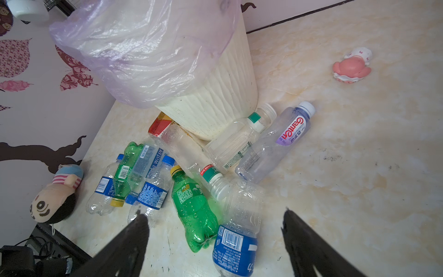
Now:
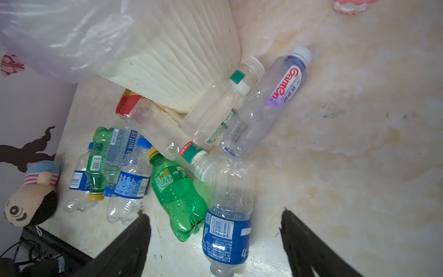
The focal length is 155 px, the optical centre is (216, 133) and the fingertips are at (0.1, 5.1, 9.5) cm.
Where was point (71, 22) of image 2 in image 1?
[159, 75]
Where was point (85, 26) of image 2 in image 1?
[165, 78]
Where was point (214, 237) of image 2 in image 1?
[225, 247]
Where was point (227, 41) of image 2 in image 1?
[248, 90]
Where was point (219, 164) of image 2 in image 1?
[234, 186]
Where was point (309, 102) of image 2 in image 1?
[312, 145]
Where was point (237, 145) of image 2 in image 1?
[250, 172]
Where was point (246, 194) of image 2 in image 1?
[255, 214]
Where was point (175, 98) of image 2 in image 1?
[202, 127]
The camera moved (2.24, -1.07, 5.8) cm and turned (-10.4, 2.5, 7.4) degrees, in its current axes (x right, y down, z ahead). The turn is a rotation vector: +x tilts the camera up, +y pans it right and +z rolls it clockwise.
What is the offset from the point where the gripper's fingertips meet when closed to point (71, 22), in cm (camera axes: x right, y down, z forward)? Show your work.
Match in image 1: (159, 75)
Lens distortion: small
Corrected for the turn = (159, 75) rotated by (10.4, -2.5, -7.4) degrees = (136, 48)
Shift in x = 136 − 71 = 65 px
Pixels from centre = 136 − 216 = -80 px
Depth = (focal length × move right − pixels from centre × move ahead) ÷ shift = (155 × 2.24 − (-80) × 5.8) ÷ 65 = (347.2 − (-464)) ÷ 65 = 811.2 ÷ 65 = 12.5 cm
Right of the camera ≈ -11.7 cm
Down from the camera ≈ -8.4 cm
From the fingertips = (right, down, depth) − fingertips = (-11.7, -8.4, 12.5) − (0.1, 5.1, 9.5) = (-11.8, -13.5, 3.0) cm
Between the fingers? no
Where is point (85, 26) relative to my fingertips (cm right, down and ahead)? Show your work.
Match in image 1: (165, 78)
Lens distortion: small
Corrected for the turn = (165, 78) rotated by (10.4, -2.5, -7.4) degrees = (143, 51)
Shift in x = 143 − 85 = 58 px
Pixels from centre = 143 − 216 = -73 px
Depth = (focal length × move right − pixels from centre × move ahead) ÷ shift = (155 × 2.24 − (-73) × 5.8) ÷ 58 = (347.2 − (-423.4)) ÷ 58 = 770.6 ÷ 58 = 13.3 cm
Right of the camera ≈ -11.3 cm
Down from the camera ≈ -8.6 cm
From the fingertips = (right, down, depth) − fingertips = (-11.3, -8.6, 13.3) − (0.1, 5.1, 9.5) = (-11.4, -13.7, 3.8) cm
Between the fingers? no
